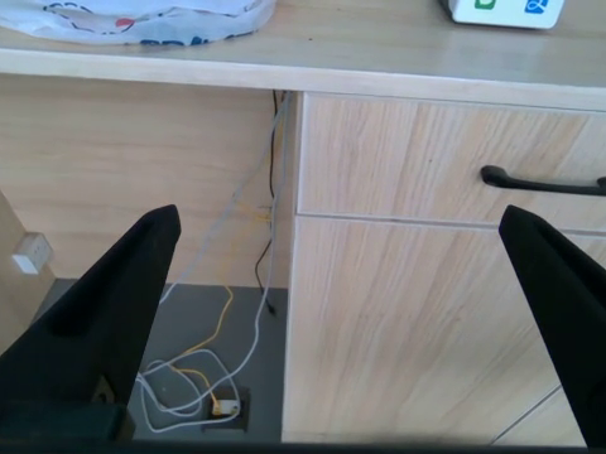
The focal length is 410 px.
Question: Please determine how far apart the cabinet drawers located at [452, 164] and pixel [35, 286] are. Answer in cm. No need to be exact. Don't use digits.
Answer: One hundred sixteen centimetres.

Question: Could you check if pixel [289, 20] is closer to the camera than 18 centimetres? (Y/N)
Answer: N.

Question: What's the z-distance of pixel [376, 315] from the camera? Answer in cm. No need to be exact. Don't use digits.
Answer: Fifty-two centimetres.

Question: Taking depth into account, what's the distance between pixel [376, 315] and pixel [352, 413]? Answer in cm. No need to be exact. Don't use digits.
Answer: Thirty centimetres.

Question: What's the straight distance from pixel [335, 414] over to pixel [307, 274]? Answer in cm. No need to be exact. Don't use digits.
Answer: Thirty-nine centimetres.

